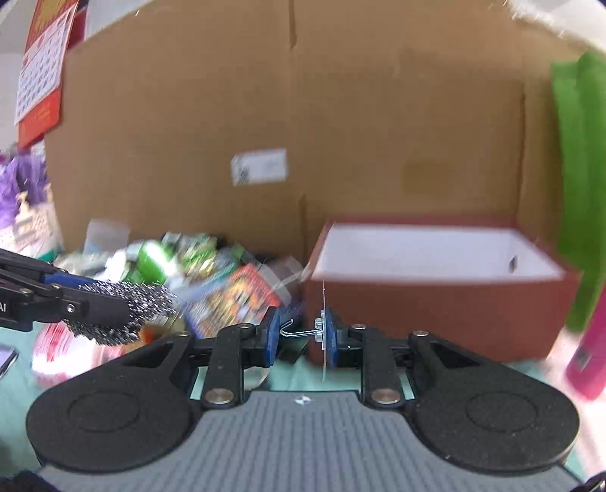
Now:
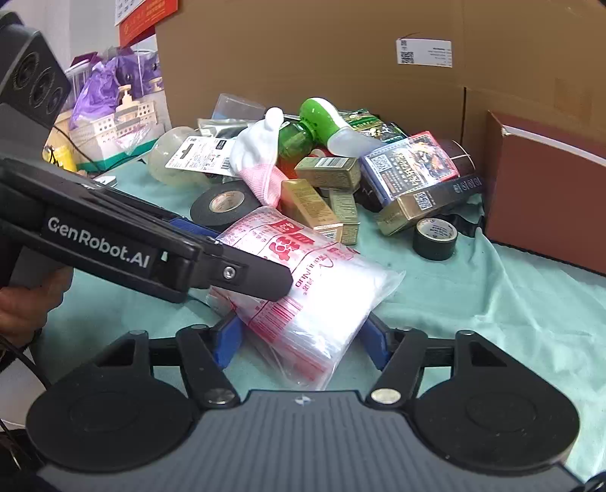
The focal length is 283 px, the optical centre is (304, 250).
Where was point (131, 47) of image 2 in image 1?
[30, 148]
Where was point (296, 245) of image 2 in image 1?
hidden
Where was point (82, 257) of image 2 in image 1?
on the gripper
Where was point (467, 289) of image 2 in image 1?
hidden
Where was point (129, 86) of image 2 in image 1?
[26, 193]
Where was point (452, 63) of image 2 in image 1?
[287, 173]
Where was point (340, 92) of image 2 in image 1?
[189, 216]
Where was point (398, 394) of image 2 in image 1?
on the gripper
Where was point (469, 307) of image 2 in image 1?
hidden
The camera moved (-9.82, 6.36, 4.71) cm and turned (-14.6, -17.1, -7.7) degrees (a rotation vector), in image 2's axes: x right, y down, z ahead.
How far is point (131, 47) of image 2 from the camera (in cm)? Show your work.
Match in image 1: (30, 148)
Lens distortion: too large to triangulate
Depth ≈ 62.6 cm
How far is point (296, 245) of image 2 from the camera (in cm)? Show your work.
Match in image 1: hidden, so can't triangulate
Depth ≈ 13.8 cm
